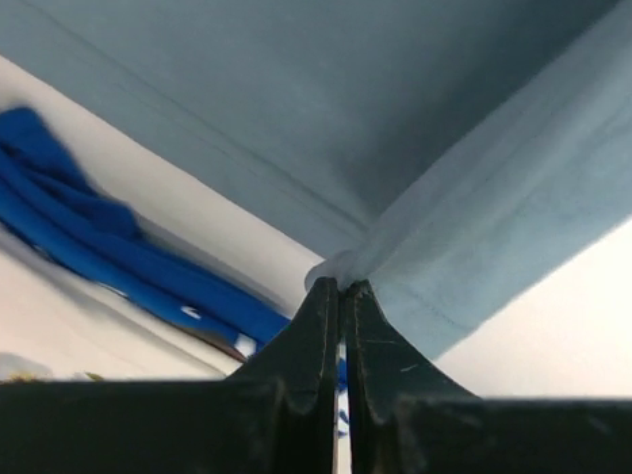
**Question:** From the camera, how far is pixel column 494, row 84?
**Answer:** Close to 16.2 cm.

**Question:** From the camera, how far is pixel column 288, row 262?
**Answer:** Close to 21.8 cm.

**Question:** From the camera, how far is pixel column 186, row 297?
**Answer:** Close to 21.3 cm.

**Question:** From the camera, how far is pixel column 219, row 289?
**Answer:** Close to 21.7 cm.

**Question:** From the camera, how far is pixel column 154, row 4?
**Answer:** Close to 16.9 cm.

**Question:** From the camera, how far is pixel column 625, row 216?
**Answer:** Close to 17.0 cm.

